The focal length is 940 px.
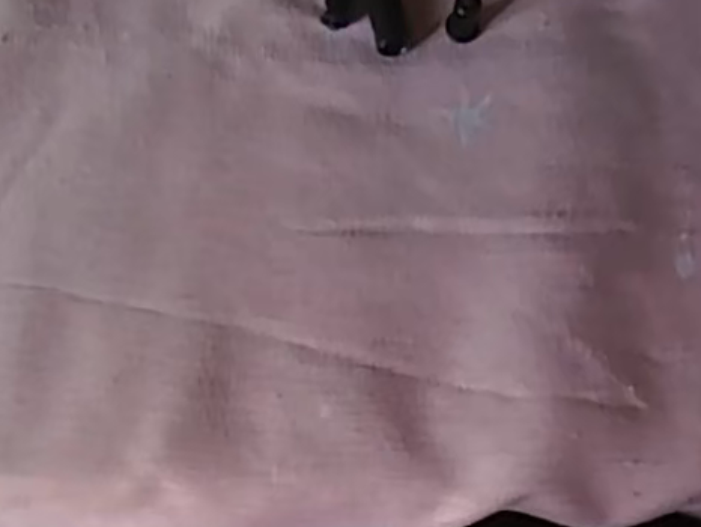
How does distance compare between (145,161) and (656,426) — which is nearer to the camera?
(656,426)

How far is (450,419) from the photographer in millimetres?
210

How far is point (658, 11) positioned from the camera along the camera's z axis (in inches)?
9.41

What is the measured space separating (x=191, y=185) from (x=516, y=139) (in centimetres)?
8.0

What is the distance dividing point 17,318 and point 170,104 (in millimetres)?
63

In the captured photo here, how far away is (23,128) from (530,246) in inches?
5.03

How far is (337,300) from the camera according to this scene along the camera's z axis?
0.722 ft

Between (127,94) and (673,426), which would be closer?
(673,426)

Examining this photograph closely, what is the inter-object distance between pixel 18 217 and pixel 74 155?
2.0cm

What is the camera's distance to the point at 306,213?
0.745 feet

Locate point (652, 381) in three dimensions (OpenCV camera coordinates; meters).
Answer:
(0.068, 0.027, 0.208)

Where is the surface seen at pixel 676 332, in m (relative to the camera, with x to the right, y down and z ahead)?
(0.075, 0.016, 0.211)

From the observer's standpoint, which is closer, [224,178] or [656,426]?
[656,426]

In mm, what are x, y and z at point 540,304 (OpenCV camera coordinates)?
(44, 9, 213)

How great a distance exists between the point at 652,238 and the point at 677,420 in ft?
0.14

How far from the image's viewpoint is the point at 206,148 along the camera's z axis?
0.765 ft

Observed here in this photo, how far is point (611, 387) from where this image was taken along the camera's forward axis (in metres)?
0.21

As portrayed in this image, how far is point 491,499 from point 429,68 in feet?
0.35

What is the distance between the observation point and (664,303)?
214 mm

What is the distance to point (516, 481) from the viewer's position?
0.667ft

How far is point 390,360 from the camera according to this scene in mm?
215
